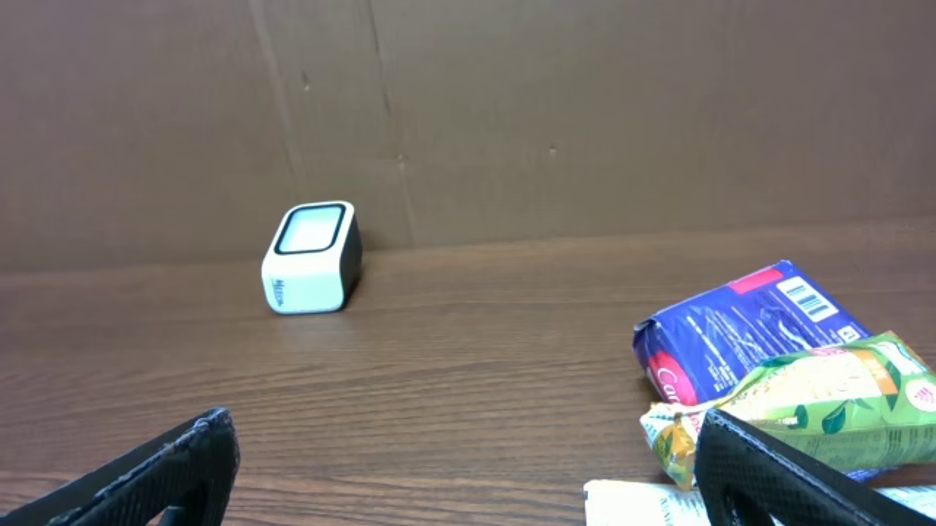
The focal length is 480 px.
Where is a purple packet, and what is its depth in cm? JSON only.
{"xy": [746, 329], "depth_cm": 29.4}
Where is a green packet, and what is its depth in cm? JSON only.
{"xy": [819, 402], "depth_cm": 22.0}
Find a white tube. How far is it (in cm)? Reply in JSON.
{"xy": [642, 503], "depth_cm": 25.2}
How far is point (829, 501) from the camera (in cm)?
6.1
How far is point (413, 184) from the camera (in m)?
0.628
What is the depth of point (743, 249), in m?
0.534
